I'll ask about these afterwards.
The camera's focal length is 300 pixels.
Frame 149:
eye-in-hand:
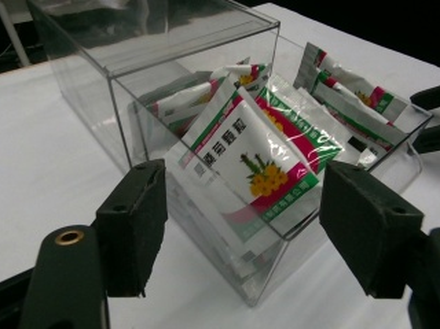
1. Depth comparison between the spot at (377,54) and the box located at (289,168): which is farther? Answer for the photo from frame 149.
the spot at (377,54)
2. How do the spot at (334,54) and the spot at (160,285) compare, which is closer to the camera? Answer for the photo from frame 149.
the spot at (160,285)
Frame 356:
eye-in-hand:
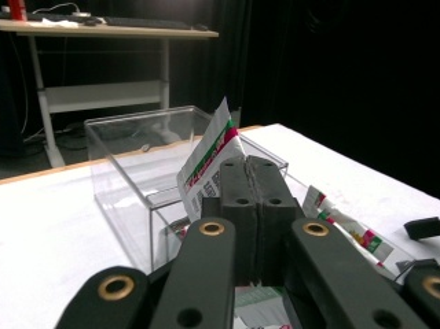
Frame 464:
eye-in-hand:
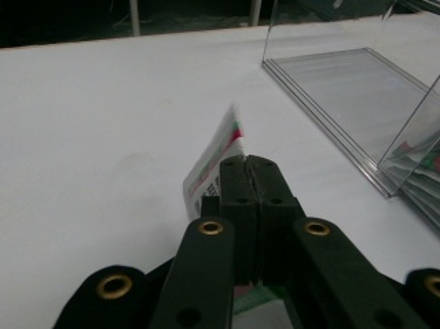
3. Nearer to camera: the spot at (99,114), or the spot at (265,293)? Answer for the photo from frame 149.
the spot at (265,293)
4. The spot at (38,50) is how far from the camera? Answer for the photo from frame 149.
172.3 cm
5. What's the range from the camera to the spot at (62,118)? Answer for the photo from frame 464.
22.7 cm
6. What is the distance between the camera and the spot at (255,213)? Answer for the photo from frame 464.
8.2 cm
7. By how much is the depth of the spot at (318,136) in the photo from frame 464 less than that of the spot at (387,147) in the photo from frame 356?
89.4 cm
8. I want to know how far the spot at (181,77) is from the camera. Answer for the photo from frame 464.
28.1 cm
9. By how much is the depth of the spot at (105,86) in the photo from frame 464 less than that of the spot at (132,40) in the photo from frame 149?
10.3 cm
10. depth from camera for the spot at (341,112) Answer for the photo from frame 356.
128.5 cm
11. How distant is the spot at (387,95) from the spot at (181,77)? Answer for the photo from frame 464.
19.4 cm
